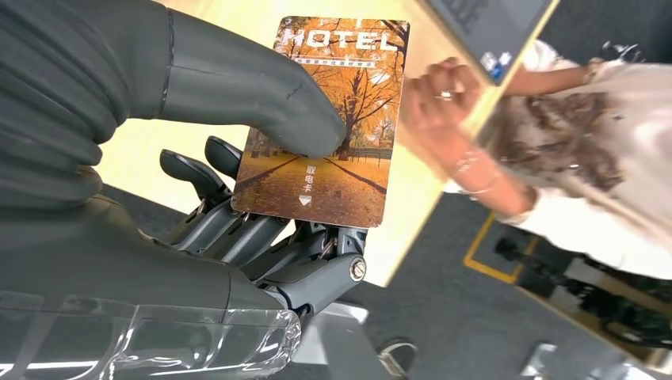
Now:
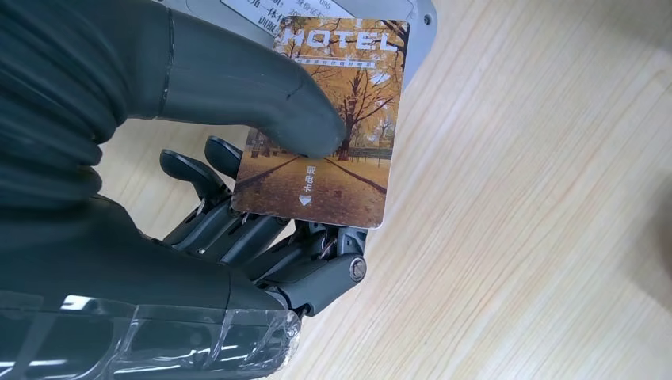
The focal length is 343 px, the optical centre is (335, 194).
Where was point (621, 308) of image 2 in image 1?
hidden
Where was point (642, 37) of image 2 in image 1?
out of view
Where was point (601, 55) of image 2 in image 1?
out of view
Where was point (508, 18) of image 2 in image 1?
out of view
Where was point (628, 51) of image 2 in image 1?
out of view
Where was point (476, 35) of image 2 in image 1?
out of view
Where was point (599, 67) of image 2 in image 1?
out of view
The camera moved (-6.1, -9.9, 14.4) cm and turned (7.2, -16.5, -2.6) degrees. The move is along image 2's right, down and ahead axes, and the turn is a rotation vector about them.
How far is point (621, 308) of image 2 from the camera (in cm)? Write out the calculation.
In image 1: hidden, so can't triangulate
Depth ≈ 29.2 cm
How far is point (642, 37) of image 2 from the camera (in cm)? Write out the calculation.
In image 1: out of view, so can't triangulate
Depth ≈ 24.5 cm
